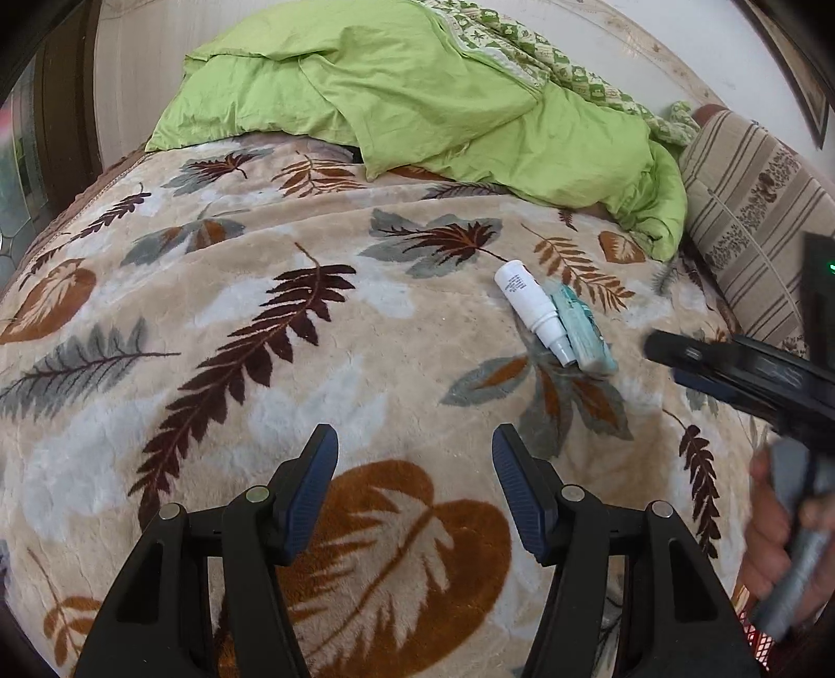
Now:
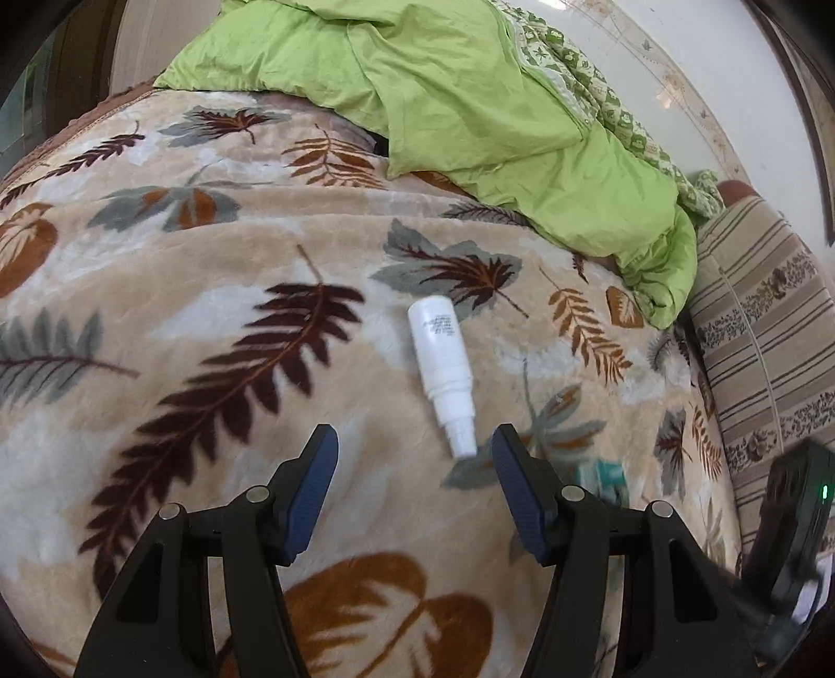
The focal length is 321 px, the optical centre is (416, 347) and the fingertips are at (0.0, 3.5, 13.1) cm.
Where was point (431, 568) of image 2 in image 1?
[437, 475]
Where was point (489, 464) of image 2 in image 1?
[485, 385]
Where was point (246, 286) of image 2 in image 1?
[258, 278]
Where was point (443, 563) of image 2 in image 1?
[449, 470]
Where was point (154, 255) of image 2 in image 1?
[180, 269]
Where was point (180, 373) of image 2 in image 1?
[212, 345]
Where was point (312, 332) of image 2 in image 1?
[315, 300]
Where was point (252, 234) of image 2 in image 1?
[256, 241]
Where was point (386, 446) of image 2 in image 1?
[385, 374]
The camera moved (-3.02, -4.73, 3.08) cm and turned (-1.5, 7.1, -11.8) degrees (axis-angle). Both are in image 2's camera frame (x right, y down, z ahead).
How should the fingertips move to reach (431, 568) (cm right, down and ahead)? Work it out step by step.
Match in image 1: (437, 475)
Lens distortion: too large to triangulate
Estimated depth: about 13.2 cm
Right of the camera: about 0.8 cm
Down from the camera: about 11.0 cm
Offset = (right, down, depth) - fingertips = (0.8, 11.0, 13.2) - (0.0, 3.5, 13.1) = (0.8, 7.5, 0.1) cm
Would closing now pinch that exact spot? no
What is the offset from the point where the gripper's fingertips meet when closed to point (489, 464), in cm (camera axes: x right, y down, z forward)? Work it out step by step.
Match in image 1: (485, 385)
Lens distortion: too large to triangulate
Estimated depth: about 18.5 cm
Right of the camera: about 4.5 cm
Down from the camera: about 7.3 cm
Offset = (right, down, depth) - fingertips = (4.5, 7.3, 18.5) - (0.0, 3.5, 13.1) = (4.5, 3.8, 5.4) cm
Would closing now pinch that exact spot? no
